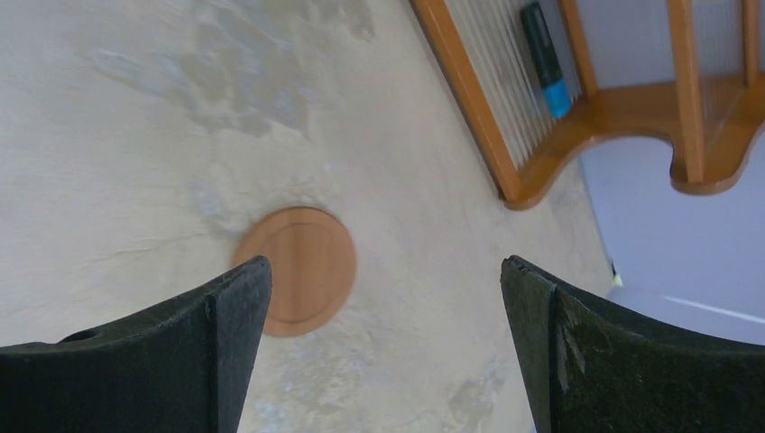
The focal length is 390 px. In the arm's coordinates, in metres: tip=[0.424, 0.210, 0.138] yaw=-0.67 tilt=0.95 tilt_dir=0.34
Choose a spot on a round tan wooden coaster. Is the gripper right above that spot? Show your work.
Round tan wooden coaster: pixel (304, 241)
Spot straight below the gripper: (269, 225)
Offset right in the image ~ 0.024 m
Offset up in the image ~ -0.013 m
Image right, in the arm's axes = (cos(yaw), sin(yaw)) = (cos(-0.67), sin(-0.67)) = (0.784, -0.621)
Image up, in the arm's axes = (-sin(yaw), cos(yaw)) = (0.621, 0.784)
Move = offset right * image right + offset up * image up = 0.024 * (0.784, -0.621) + (-0.013) * (0.621, 0.784) = (0.011, -0.025) m
Goal = tip + move = (0.424, 0.210) + (0.011, -0.025) = (0.435, 0.185) m
Distance to move = sqrt(0.011**2 + (-0.025)**2) = 0.027 m
Lined up (within 0.02 m)? 0.027 >= 0.02, so no
